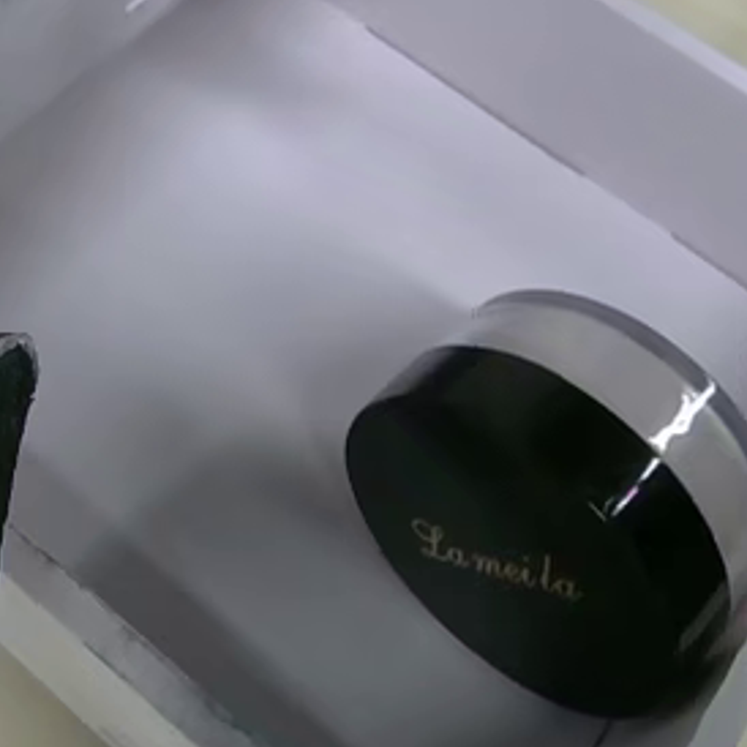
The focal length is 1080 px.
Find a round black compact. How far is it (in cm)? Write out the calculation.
Pixel: (557, 478)
Edges: (428, 353), (717, 642)
Span in pixels = √((717 - 428)² + (642 - 353)²) = 409 px
True span ≈ 5.2 cm
Distance from the camera = focal length × true span / span in pixels = 1080 × 5.2 / 409 = 13.7 cm
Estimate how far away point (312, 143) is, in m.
0.221
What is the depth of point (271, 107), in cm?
22.5
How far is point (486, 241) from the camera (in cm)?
21.2
